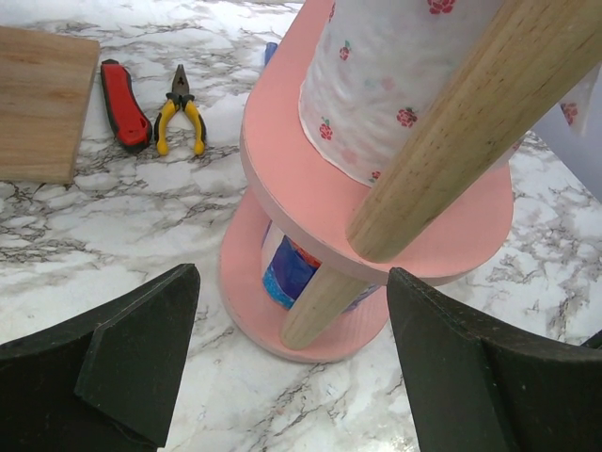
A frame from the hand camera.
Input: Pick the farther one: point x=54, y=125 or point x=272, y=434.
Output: point x=54, y=125
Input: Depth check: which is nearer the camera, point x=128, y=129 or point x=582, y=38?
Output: point x=582, y=38
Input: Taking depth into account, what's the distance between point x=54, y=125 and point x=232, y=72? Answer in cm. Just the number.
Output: 24.5
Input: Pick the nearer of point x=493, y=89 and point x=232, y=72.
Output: point x=493, y=89
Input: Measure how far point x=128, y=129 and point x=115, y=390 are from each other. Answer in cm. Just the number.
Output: 37.5
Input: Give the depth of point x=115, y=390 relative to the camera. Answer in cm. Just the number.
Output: 8.4
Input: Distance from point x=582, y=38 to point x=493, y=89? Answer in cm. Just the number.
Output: 2.1
